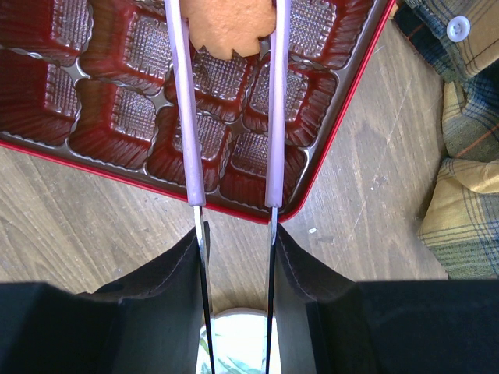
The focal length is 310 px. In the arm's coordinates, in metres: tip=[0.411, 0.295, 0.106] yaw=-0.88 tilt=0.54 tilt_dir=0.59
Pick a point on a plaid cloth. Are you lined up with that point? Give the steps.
Plaid cloth: at (460, 227)
Where the gripper would land: (237, 204)
Offset right in the picture ≈ 0.152 m
Offset up in the picture ≈ -0.027 m
Picture right, in the arm's axes = (cos(yaw), sin(yaw)) = (cos(-0.88), sin(-0.88)) = (0.637, -0.771)
Picture up, in the arm's axes = (-sin(yaw), cos(yaw)) = (0.771, 0.637)
Move = offset right × picture right + offset up × picture up = 0.152 × (0.637, -0.771) + (-0.027) × (0.771, 0.637) = (0.076, -0.134) m
Target = tip + move = (0.411, 0.295) + (0.076, -0.134) = (0.487, 0.161) m
Distance to move = √(0.076² + (-0.134)²) = 0.154 m
Lined up (within 0.02 m)? 0.154 ≥ 0.02, so no
